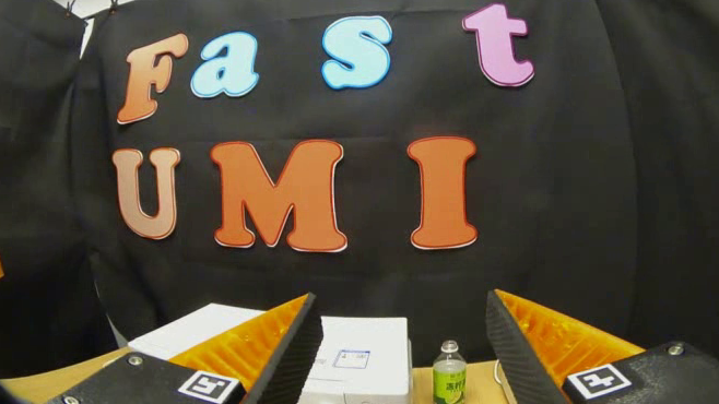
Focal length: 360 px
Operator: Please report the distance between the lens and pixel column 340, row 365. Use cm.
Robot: 45.5 cm
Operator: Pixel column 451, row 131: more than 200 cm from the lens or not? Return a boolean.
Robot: false
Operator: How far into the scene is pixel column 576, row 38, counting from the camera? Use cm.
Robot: 77.1 cm
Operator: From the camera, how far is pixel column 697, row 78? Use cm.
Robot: 48.6 cm
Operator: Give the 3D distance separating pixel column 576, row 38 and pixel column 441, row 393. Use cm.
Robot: 108.6 cm
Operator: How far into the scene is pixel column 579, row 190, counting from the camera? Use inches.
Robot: 30.2 in
